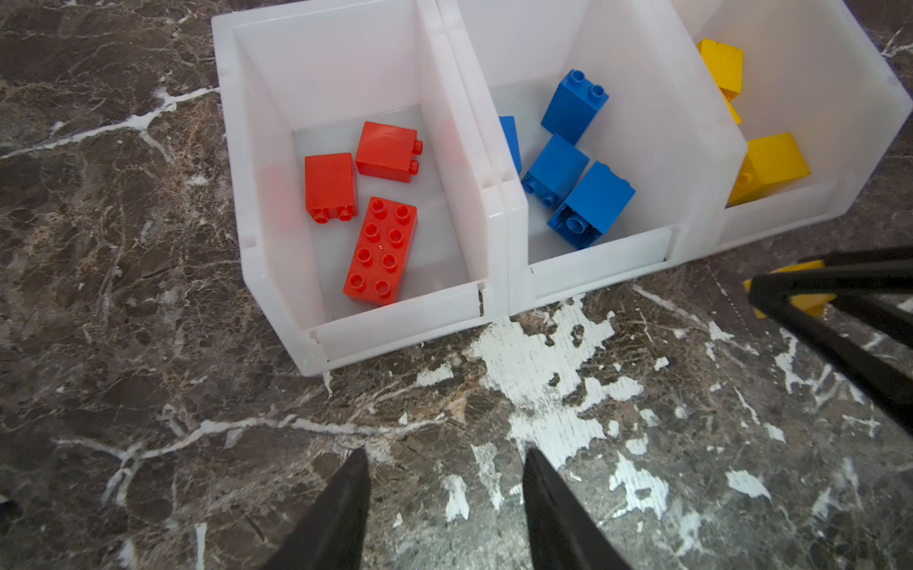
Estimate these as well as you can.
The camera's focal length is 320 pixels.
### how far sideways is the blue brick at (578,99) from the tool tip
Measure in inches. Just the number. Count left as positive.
-3.6

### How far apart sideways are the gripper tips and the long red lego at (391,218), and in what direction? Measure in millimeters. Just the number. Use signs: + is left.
33

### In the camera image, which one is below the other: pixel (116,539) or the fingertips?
Pixel (116,539).

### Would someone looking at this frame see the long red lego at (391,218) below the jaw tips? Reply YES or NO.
NO.

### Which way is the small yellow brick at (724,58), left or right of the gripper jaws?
right

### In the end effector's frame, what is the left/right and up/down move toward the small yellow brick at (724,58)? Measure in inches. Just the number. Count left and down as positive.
(-8.2, -4.8)

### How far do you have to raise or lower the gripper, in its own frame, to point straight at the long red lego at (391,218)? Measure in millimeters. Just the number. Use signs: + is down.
-28

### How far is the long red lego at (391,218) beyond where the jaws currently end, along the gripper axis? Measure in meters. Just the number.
0.147

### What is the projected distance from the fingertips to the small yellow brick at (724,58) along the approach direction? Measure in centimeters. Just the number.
21.7

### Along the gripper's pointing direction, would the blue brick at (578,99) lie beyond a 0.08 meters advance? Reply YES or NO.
YES.

